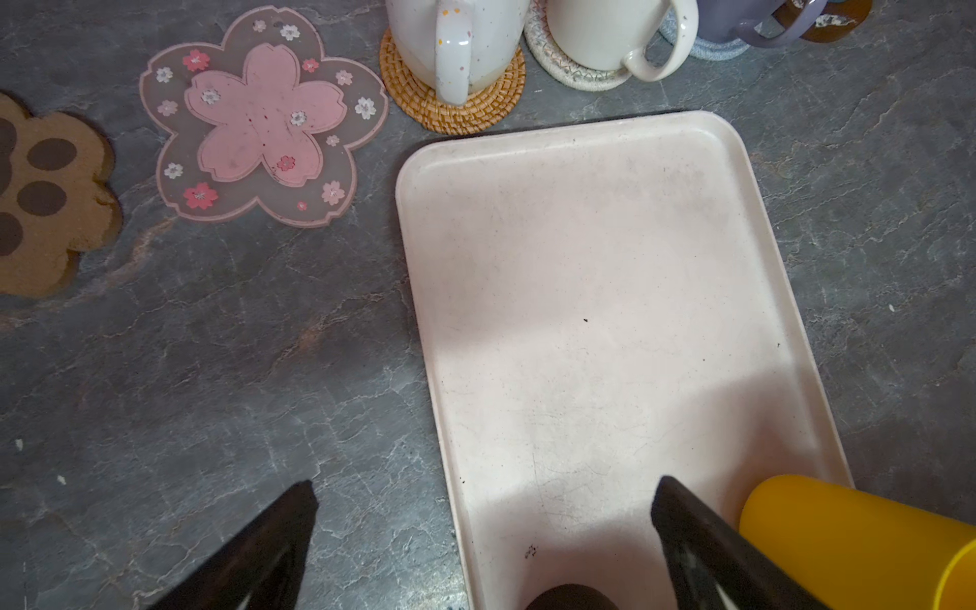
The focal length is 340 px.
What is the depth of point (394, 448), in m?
0.213
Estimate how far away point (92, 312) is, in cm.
20.2
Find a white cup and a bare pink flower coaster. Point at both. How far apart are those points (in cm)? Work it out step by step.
White cup: pixel (601, 32), depth: about 23.2 cm
Bare pink flower coaster: pixel (266, 109), depth: about 23.3 cm
Offset across the image: about 23.2 cm
Depth offset = 23.3 - 23.2 = 0.1 cm
Straight-line distance = sqrt(offset across the image^2 + depth offset^2) = sqrt(23.2^2 + 0.1^2) = 23.2 cm
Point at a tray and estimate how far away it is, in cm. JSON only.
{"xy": [618, 357], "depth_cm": 23.9}
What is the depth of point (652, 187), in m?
0.264
